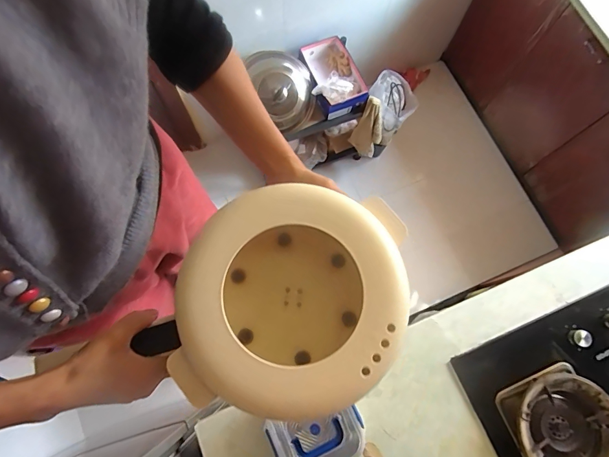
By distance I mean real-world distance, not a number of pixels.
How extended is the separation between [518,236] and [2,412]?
1.896 metres

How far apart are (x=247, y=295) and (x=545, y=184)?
68.90 inches

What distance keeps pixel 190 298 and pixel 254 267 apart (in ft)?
0.289

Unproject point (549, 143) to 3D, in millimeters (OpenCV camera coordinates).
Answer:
(1035, -360, 1617)

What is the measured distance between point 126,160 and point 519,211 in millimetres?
1905

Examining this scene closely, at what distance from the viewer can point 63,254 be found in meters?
0.284

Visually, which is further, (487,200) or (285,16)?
(487,200)

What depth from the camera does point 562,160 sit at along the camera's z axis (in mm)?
1584

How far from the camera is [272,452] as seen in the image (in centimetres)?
81.9

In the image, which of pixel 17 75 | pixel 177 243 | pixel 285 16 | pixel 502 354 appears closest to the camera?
pixel 17 75

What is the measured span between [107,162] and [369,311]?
0.248 m

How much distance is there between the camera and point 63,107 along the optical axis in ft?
0.703

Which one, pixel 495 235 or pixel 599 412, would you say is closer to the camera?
pixel 599 412

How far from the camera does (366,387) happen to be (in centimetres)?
33.9

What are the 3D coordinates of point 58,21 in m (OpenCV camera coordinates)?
(-0.130, -0.109, 0.202)

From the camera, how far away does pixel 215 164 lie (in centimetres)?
164.4

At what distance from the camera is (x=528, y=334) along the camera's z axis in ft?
5.331

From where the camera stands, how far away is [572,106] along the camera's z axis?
1.461 meters

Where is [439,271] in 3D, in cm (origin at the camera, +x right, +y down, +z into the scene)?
(63.1, 20.1, 178.1)

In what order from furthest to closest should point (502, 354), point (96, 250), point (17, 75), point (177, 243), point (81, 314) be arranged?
point (502, 354) > point (177, 243) > point (81, 314) > point (96, 250) > point (17, 75)

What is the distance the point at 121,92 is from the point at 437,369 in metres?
0.901

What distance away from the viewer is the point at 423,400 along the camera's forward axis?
899mm

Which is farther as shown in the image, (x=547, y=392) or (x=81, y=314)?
(x=547, y=392)
